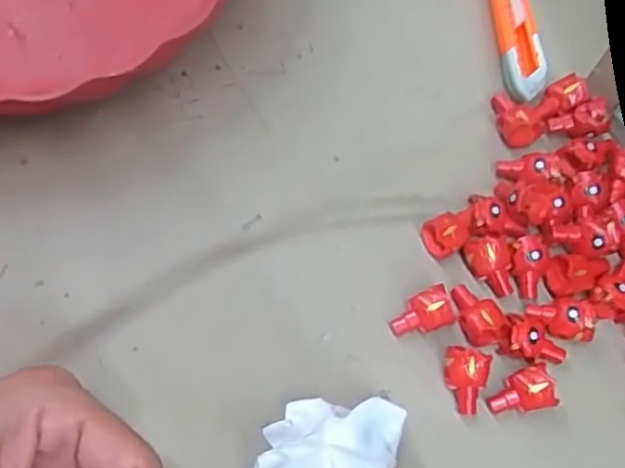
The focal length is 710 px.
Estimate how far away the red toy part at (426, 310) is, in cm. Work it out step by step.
Edges: (389, 324), (452, 301)
Actual span ≈ 2.7 cm
Span in pixels = √((452 − 389)² + (324 − 301)²) = 67 px
Distance from the camera = focal length × actual span ÷ span in pixels = 710 × 2.7 ÷ 67 = 28.6 cm
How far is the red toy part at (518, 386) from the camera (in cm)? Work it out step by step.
Edges: (485, 401), (556, 387)
Actual span ≈ 2.8 cm
Span in pixels = √((556 − 485)² + (401 − 387)²) = 72 px
Distance from the camera = focal length × actual span ÷ span in pixels = 710 × 2.8 ÷ 72 = 27.6 cm
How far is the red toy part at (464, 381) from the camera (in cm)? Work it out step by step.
Edges: (467, 346), (467, 417)
Actual span ≈ 2.7 cm
Span in pixels = 417 − 346 = 71 px
Distance from the camera = focal length × actual span ÷ span in pixels = 710 × 2.7 ÷ 71 = 27.0 cm
